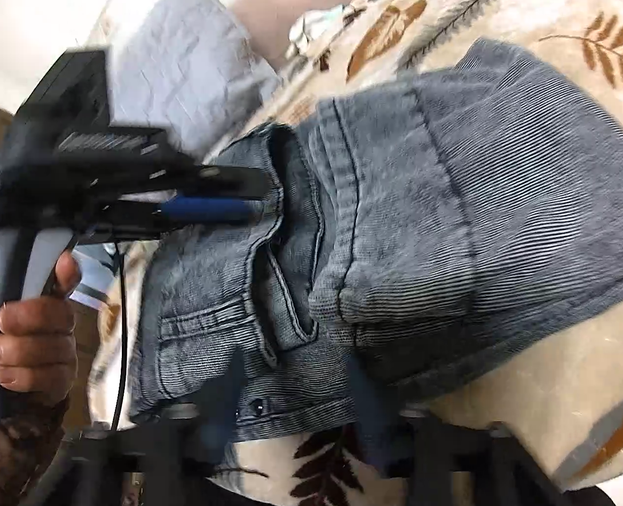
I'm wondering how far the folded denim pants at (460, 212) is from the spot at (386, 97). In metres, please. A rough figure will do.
0.10 m
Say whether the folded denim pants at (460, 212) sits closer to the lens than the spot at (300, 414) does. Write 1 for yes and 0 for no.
1
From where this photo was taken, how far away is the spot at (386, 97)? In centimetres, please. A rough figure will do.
17 cm
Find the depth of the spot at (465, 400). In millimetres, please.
105 mm
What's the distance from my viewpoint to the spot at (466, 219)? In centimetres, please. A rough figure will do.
11 cm
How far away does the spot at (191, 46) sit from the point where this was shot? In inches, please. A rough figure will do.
17 in
